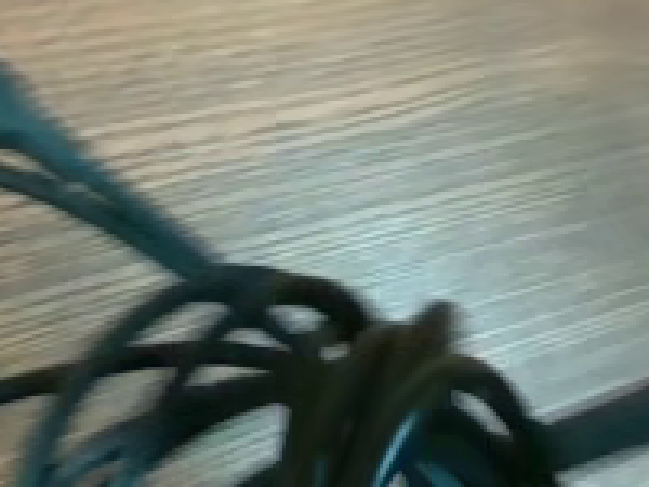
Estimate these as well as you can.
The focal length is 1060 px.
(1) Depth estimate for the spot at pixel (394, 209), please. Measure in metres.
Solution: 0.276
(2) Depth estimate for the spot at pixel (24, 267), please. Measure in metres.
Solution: 0.218
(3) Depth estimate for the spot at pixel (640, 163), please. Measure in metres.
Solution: 0.333
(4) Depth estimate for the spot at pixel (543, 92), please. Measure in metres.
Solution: 0.316
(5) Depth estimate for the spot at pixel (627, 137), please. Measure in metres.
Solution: 0.332
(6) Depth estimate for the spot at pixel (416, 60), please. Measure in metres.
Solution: 0.291
